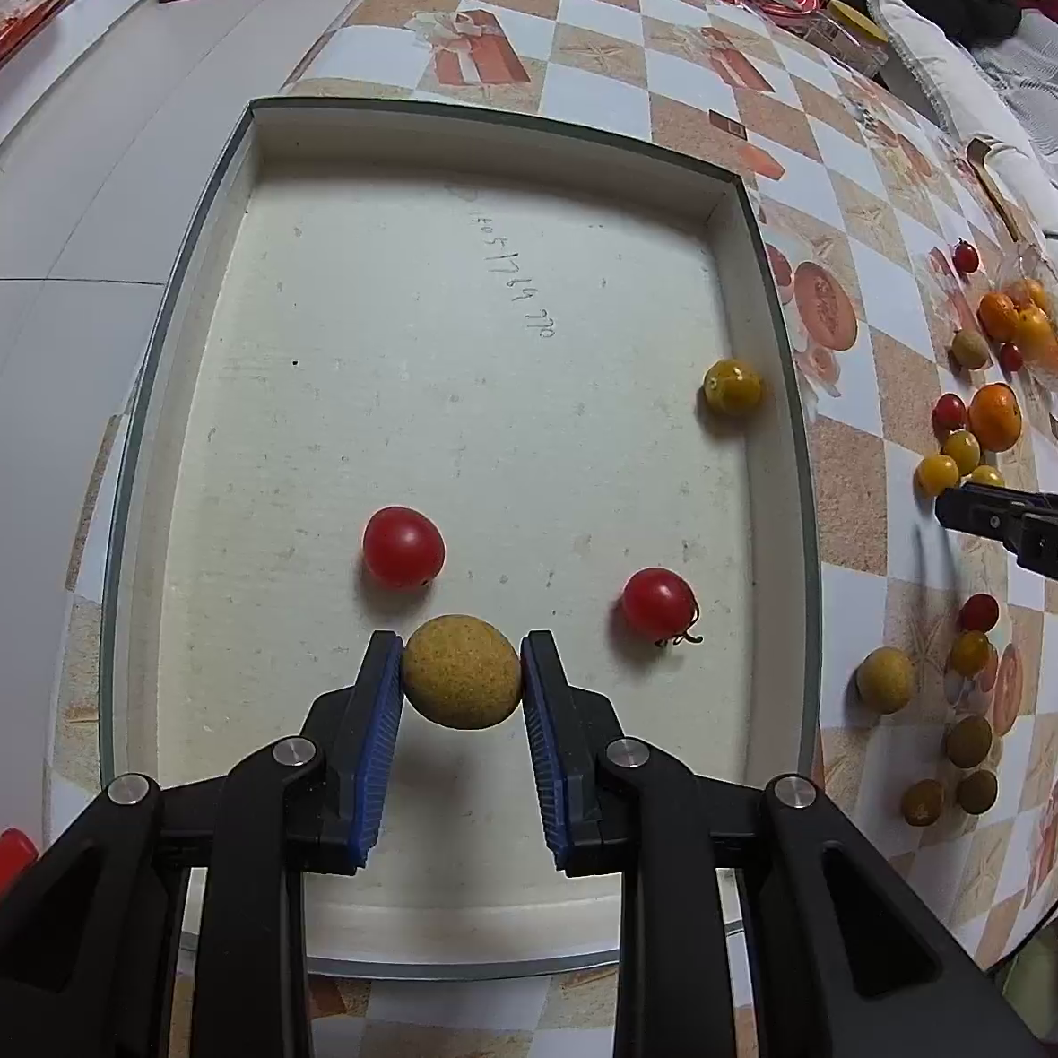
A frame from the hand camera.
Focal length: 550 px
**If the image were flipped top to bottom before planning, on which side, left or right, would the white tray at (355, 351) appear?
A. right B. left**
B

**Which half of the photo should I crop off to keep the part of the white tray at (355, 351), left or right?
A. right B. left**
A

